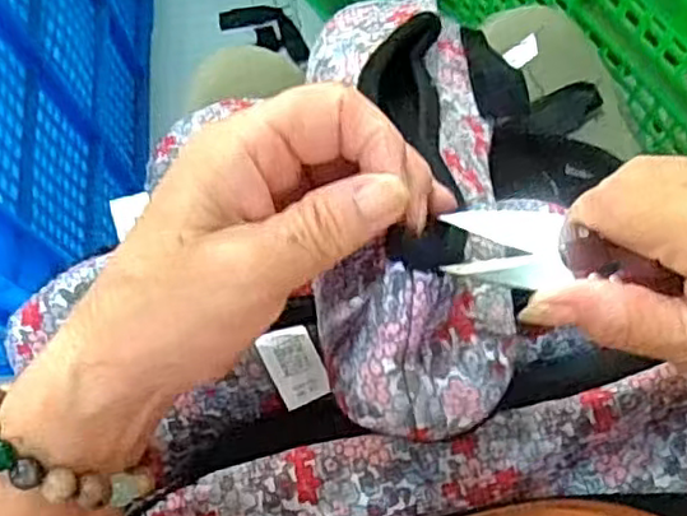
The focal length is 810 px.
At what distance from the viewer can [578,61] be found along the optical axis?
0.471 meters

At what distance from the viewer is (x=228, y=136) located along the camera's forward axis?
232mm

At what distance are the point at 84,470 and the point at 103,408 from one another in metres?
0.023

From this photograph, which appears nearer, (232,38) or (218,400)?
(218,400)

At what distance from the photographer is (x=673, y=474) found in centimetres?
30.1

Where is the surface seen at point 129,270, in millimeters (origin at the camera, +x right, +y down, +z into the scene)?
(-59, 4, 229)

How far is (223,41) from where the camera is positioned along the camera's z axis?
1031mm

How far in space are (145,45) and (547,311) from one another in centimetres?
89.8

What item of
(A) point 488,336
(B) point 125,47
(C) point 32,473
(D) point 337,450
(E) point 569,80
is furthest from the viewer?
(B) point 125,47

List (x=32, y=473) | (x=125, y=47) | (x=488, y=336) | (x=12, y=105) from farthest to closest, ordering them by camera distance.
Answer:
(x=125, y=47) > (x=12, y=105) > (x=488, y=336) > (x=32, y=473)

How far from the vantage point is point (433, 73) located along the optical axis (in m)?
0.376

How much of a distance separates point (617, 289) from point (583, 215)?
30 millimetres

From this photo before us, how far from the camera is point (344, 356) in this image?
0.269 metres

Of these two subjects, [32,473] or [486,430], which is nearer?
[32,473]

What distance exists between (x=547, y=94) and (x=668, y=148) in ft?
0.381

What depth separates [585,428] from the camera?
300mm

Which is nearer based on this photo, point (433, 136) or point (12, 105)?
point (433, 136)

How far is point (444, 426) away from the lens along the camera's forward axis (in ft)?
0.872

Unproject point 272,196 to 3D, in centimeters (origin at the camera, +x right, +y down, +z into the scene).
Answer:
(-2.1, -1.8, 24.6)

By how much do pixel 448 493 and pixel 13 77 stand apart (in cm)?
52.1

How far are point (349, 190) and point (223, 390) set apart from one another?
0.409 feet

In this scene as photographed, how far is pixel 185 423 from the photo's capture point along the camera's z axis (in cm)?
32.6

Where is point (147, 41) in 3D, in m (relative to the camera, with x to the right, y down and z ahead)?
(-0.244, -0.270, 1.039)
